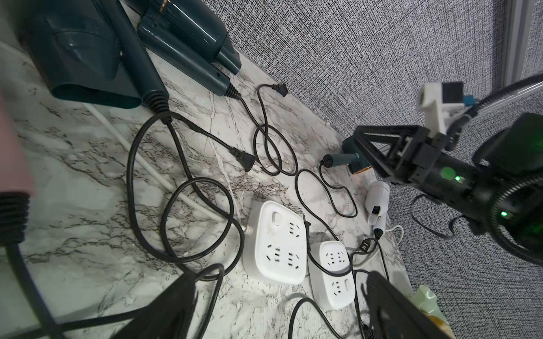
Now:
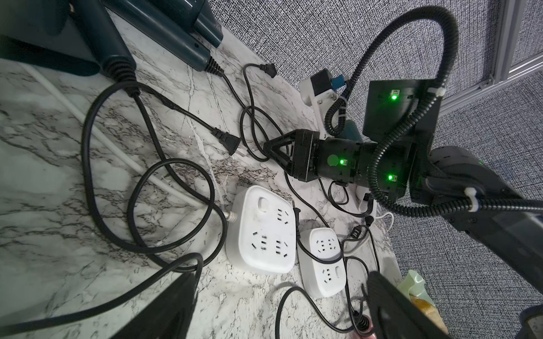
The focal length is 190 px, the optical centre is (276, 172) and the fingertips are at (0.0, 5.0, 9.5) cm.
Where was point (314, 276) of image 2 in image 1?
[324, 289]
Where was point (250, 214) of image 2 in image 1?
[264, 227]
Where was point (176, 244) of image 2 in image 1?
[201, 255]
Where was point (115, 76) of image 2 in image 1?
[152, 107]
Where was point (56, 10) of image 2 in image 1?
[112, 59]
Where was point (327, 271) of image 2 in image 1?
[336, 284]
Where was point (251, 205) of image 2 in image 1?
[266, 219]
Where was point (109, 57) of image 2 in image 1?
[148, 92]
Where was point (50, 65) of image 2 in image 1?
[104, 102]
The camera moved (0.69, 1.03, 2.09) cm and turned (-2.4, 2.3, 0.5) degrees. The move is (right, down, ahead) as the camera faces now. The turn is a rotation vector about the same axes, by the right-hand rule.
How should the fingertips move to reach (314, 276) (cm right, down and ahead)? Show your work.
Match in image 1: (324, 289)
Lens distortion: small
Without the rotation = (324, 289) rotated by (2.4, -2.3, -0.5) degrees = (316, 277)
Disparity in x = 316 - 314 = 2 px, too small to triangulate
Estimated depth ≈ 27.7 cm
Right of the camera ≈ 5.5 cm
Down from the camera ≈ 14.2 cm
Offset = (right, down, depth) - fingertips = (5.5, 14.2, 27.7) - (0.0, 5.0, 9.5) = (5.5, 9.2, 18.2) cm
Between the fingers? no
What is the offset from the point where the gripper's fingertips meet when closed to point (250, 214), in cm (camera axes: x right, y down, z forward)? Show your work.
Match in image 1: (264, 227)
Lens distortion: small
Without the rotation = (264, 227) rotated by (2.4, -2.3, -0.5) degrees = (257, 219)
Disparity in x = 257 - 250 = 7 px, too small to triangulate
Estimated depth ≈ 22.5 cm
Right of the camera ≈ -3.2 cm
Down from the camera ≈ 4.6 cm
Offset = (right, down, depth) - fingertips = (-3.2, 4.6, 22.5) - (0.0, 5.0, 9.5) = (-3.2, -0.4, 13.0) cm
Between the fingers? no
